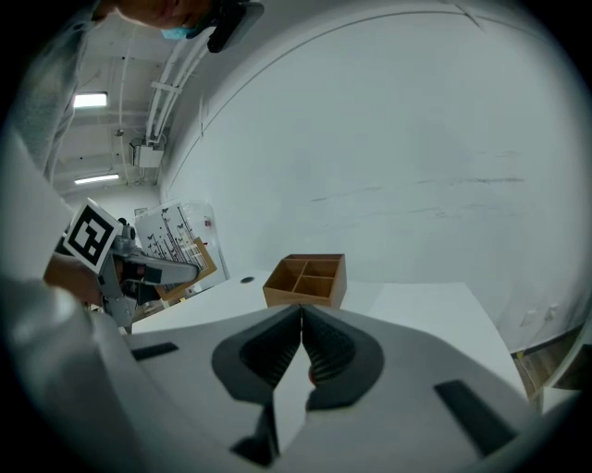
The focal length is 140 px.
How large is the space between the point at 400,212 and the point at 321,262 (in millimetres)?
387

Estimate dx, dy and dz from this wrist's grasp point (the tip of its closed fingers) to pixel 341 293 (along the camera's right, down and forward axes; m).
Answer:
(0.125, 0.103, 0.245)

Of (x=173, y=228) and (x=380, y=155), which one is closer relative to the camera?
(x=173, y=228)

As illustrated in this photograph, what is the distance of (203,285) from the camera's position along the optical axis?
1138 millimetres

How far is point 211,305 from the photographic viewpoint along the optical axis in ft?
1.363

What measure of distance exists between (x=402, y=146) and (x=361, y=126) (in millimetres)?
192

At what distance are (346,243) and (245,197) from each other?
0.733 metres

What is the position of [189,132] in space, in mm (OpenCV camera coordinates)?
(-1552, -1472, 1409)

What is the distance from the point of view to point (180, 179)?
1758 mm

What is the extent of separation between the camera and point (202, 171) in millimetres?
1265

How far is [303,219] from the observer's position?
0.713m

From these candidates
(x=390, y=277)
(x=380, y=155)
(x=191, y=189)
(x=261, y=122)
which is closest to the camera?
(x=380, y=155)

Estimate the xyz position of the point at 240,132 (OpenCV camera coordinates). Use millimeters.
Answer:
(-429, -764, 850)

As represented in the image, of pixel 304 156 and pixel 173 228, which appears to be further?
pixel 304 156

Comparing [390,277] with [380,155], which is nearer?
[380,155]

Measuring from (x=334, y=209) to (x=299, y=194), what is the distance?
0.659ft

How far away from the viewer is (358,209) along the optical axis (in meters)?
0.560

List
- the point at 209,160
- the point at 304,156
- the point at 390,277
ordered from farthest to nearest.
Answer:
the point at 209,160
the point at 304,156
the point at 390,277

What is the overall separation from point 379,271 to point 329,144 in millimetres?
613

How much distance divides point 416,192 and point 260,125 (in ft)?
3.074

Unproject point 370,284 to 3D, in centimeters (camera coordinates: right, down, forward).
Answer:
(23.1, 15.5, 40.4)

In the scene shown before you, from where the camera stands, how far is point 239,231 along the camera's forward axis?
104.6cm

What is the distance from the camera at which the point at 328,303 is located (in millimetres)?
271

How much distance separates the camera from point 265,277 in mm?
597

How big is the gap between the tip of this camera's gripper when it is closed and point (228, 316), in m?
0.370

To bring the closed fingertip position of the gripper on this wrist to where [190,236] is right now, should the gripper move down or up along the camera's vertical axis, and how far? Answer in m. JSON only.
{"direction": "up", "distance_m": 0.052}

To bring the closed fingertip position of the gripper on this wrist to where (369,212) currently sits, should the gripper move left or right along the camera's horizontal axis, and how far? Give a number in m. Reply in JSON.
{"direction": "right", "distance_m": 0.303}
